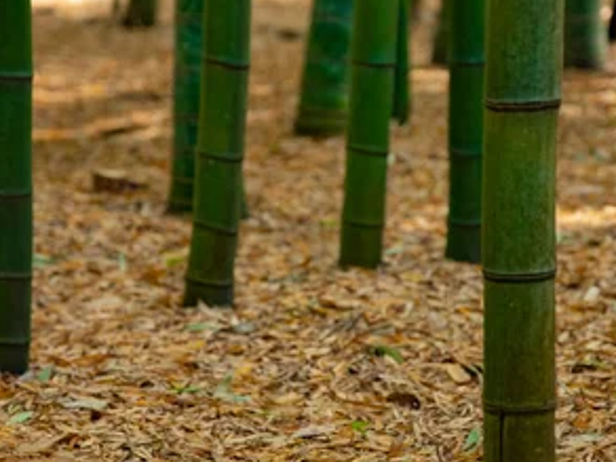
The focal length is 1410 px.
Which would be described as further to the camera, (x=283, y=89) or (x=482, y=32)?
(x=283, y=89)

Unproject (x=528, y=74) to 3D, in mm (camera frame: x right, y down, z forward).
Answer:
(342, -242, 2176)

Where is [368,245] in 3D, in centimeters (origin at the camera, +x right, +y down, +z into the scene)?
(18, 4, 412)

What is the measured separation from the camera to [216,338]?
3.61 m

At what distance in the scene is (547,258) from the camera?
2.26 meters

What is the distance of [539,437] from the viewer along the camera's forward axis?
230 cm

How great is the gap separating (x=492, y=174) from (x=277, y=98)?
195 inches

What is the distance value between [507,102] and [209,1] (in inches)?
62.0

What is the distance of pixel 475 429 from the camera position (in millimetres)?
2945

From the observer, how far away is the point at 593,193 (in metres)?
5.08

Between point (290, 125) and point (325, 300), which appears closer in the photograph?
point (325, 300)

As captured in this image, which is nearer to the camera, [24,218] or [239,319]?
[24,218]

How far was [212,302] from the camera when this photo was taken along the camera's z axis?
150 inches

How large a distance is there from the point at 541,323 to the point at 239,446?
872mm

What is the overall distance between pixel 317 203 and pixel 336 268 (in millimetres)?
944

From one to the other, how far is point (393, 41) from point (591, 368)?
3.72 feet

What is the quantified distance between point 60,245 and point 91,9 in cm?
569

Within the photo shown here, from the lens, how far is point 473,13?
3957 mm

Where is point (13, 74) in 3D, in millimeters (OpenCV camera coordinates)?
(-638, -339, 3074)

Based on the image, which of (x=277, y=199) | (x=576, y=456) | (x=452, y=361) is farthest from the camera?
(x=277, y=199)

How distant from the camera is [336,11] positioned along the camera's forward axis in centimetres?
572

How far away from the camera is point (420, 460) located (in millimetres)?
2791

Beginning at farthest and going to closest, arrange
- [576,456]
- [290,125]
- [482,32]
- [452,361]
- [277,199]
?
1. [290,125]
2. [277,199]
3. [482,32]
4. [452,361]
5. [576,456]
